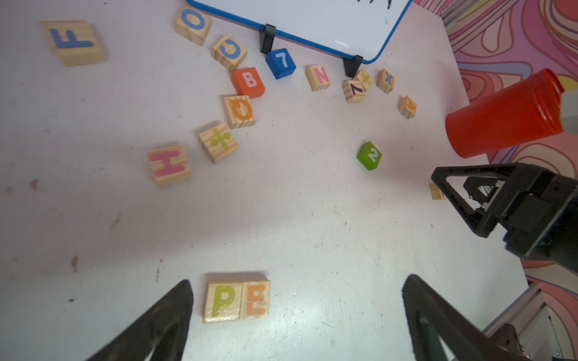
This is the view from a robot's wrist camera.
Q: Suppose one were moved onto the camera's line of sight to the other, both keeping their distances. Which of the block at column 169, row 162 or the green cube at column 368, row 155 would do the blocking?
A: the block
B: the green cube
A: A
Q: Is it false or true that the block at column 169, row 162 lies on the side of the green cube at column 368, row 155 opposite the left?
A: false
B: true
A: A
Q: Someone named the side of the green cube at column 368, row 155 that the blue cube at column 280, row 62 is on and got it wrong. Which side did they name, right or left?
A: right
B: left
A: A
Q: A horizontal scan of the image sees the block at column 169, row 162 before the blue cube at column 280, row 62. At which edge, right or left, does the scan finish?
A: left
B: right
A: B
